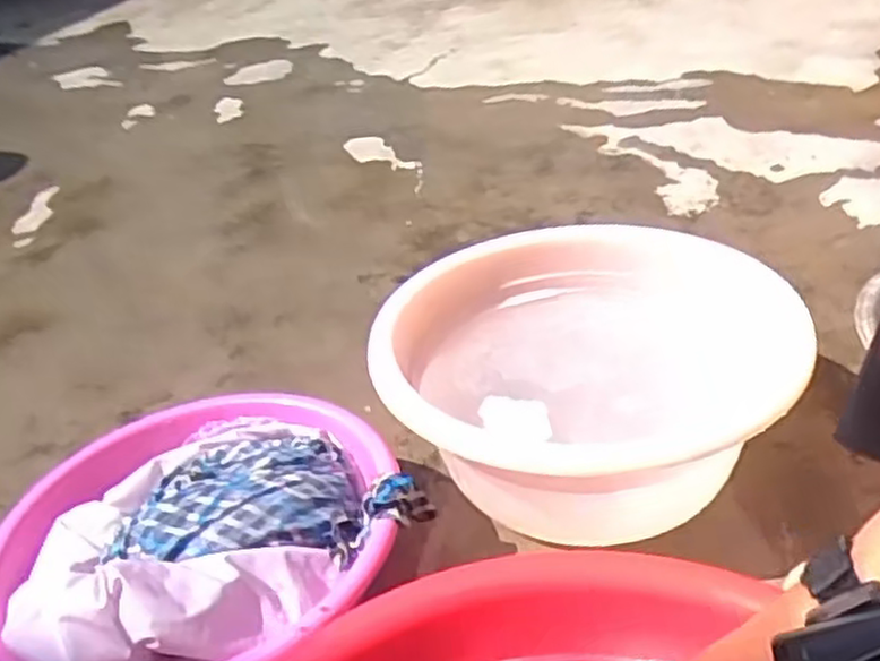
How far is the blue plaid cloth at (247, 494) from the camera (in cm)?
70.1
